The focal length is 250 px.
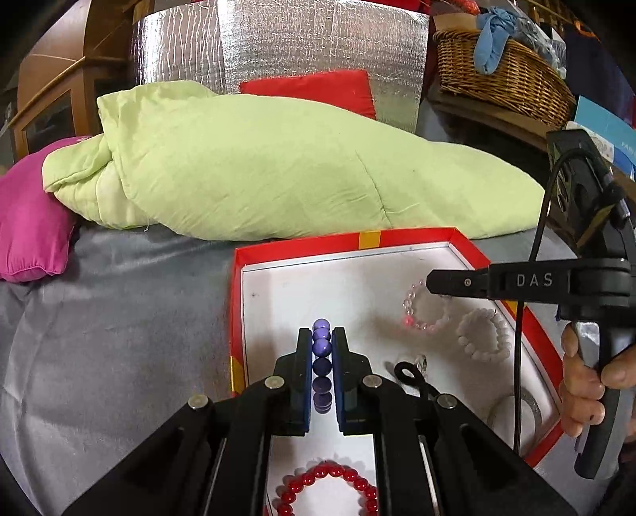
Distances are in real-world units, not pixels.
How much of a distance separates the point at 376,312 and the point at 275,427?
0.162 metres

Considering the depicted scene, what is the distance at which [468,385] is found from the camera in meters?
0.153

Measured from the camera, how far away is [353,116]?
0.821 feet

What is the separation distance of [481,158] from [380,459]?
48.3cm

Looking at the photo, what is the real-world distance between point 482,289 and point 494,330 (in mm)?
105

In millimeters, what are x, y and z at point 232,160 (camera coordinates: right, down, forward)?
(-80, -107, 204)

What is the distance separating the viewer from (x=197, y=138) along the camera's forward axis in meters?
0.192

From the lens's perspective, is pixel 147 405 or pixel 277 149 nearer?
pixel 147 405

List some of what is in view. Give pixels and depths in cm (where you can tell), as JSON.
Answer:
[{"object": "purple bracelet", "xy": [322, 349]}, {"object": "red box", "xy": [469, 246], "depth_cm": 25.3}]

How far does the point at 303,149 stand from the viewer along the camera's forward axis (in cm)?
21.7

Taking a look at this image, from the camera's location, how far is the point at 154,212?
0.204m

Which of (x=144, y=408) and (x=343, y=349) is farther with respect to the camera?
(x=144, y=408)

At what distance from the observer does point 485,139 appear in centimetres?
74.5

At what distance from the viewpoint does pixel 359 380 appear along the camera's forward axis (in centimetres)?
7.5

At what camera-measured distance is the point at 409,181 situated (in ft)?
0.835

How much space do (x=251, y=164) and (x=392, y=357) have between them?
0.211 m

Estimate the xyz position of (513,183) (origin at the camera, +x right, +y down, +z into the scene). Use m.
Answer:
(0.336, -0.153, 0.296)

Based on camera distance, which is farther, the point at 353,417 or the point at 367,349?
the point at 367,349
